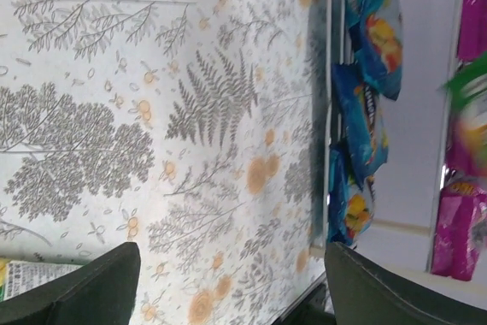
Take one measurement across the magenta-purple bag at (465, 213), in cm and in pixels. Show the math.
Actual size ≈ 14.5 cm
Opposite edges: (457, 279), (471, 177)
Size in pixels = √((471 - 457)² + (279 - 177)²) = 103 px
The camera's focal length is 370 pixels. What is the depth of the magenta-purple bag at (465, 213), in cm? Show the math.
Distance from the camera = focal length · actual size / size in pixels = 370 · 14.5 / 103 = 52.1 cm
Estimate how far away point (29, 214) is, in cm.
23.4
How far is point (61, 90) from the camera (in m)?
0.240
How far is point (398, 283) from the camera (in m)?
0.097
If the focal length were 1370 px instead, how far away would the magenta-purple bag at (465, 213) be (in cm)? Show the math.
Distance from the camera = focal length · actual size / size in pixels = 1370 · 14.5 / 103 = 192.9 cm
